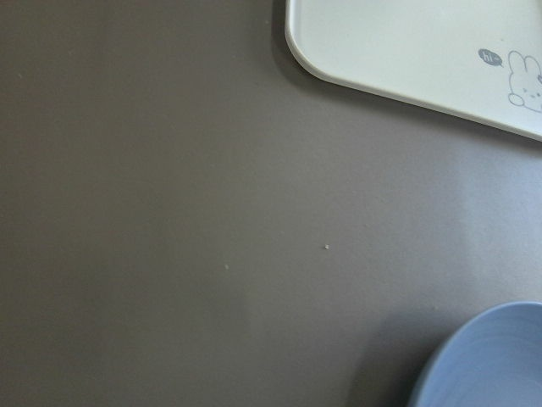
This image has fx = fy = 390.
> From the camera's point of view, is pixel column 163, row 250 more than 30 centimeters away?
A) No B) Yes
A
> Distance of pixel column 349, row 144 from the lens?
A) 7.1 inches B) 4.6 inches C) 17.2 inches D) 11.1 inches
D
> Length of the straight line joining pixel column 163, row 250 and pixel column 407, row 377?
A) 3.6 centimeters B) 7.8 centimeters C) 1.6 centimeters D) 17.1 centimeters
D
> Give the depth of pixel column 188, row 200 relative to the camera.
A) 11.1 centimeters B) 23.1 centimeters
B
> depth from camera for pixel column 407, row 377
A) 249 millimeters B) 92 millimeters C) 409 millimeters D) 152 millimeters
A
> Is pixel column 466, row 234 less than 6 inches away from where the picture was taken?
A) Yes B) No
B
